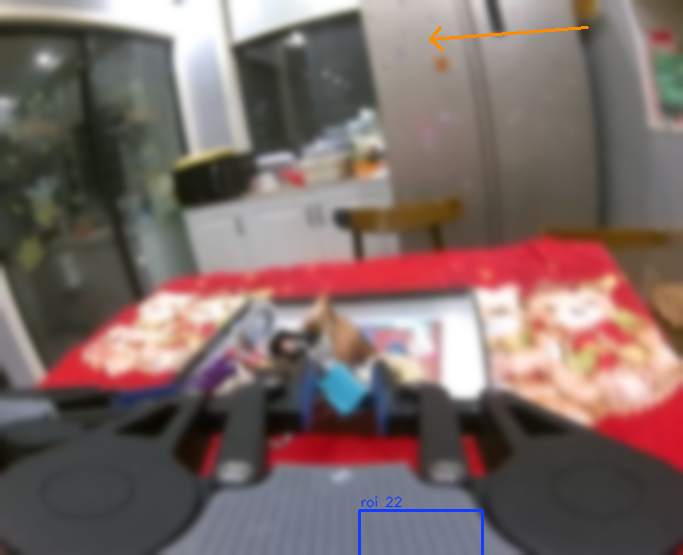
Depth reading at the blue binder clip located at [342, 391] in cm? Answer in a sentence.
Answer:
The depth at the blue binder clip located at [342, 391] is 13 cm.
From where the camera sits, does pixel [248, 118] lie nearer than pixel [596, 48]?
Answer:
no
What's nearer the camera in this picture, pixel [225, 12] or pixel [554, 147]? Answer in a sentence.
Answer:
Between pixel [225, 12] and pixel [554, 147], the one that comes first in depth is pixel [554, 147].
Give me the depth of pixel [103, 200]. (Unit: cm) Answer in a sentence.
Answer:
The range from the camera to pixel [103, 200] is 171 cm.
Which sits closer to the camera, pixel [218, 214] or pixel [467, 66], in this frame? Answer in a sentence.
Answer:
Of the two, pixel [218, 214] and pixel [467, 66], the one nearest the camera is pixel [467, 66].
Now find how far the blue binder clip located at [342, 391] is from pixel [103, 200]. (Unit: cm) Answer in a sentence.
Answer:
Pixel [103, 200] and the blue binder clip located at [342, 391] sit about 213 cm from each other.
